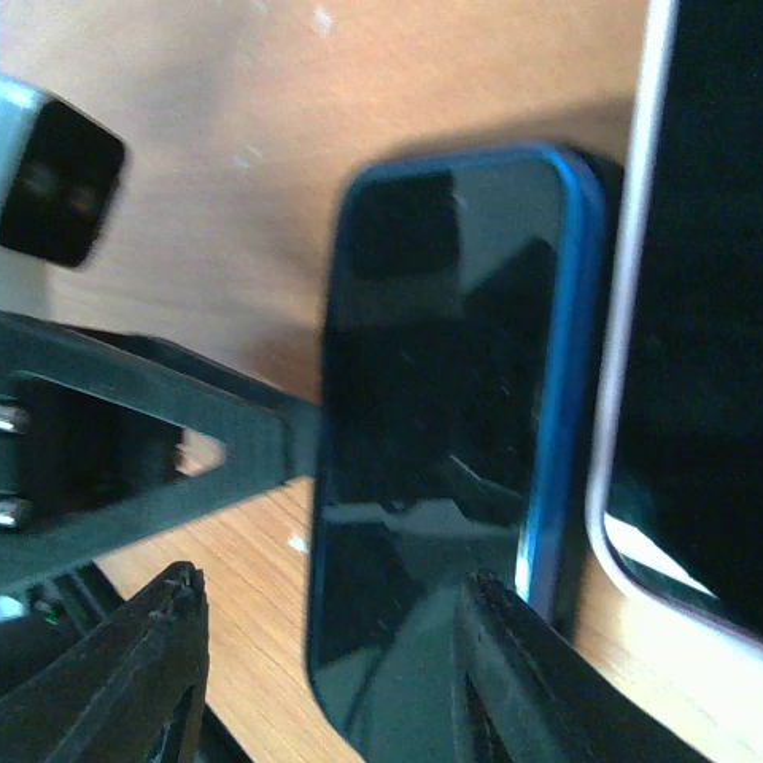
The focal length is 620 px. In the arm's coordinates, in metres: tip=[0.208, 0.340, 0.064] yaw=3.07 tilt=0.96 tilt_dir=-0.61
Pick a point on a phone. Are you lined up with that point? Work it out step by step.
Phone: at (458, 401)
Going straight down, the gripper lands at: (506, 534)
Error right in the image ≈ -0.013 m
Error up in the image ≈ 0.026 m
Image right, in the arm's axes = (cos(yaw), sin(yaw)) = (cos(3.07), sin(3.07)) = (-0.997, 0.072)
Image up, in the arm's axes = (-sin(yaw), cos(yaw)) = (-0.072, -0.997)
Move = error right × image right + error up × image up = -0.013 × (-0.997, 0.072) + 0.026 × (-0.072, -0.997) = (0.011, -0.027) m
Goal = tip + move = (0.208, 0.340) + (0.011, -0.027) = (0.219, 0.313) m
Distance to move = √(0.011² + (-0.027)²) = 0.029 m
Lined up (within 0.02 m)? 0.029 ≥ 0.02, so no
